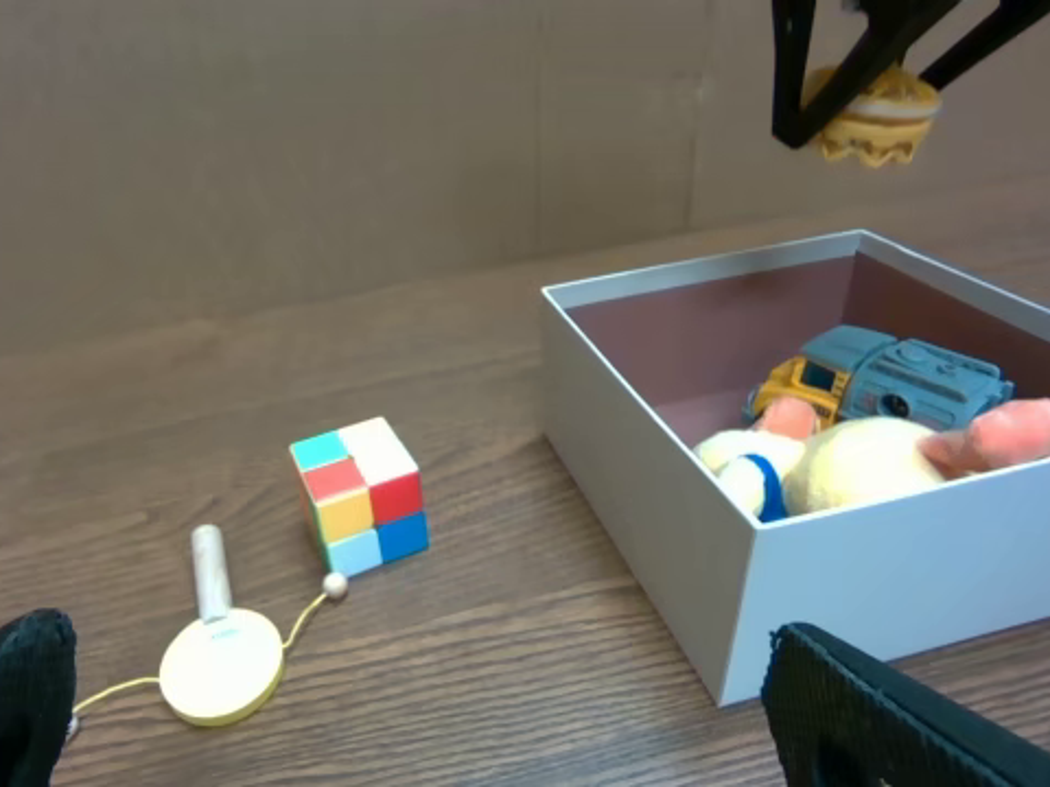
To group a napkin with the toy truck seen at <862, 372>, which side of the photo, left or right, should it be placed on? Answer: right
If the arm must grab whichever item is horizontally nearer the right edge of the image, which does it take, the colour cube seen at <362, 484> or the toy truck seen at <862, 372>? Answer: the toy truck
